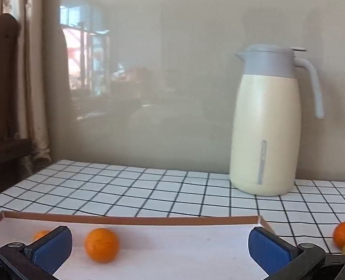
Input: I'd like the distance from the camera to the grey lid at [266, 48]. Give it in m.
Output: The depth is 0.427 m.
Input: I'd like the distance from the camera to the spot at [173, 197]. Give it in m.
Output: The depth is 0.465 m.
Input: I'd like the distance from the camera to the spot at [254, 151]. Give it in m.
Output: The depth is 0.455 m.
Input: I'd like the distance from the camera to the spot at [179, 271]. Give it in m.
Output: The depth is 0.267 m.
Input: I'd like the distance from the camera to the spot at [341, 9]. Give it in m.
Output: The depth is 0.483 m.
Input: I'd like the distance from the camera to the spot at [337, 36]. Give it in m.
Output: The depth is 0.499 m.
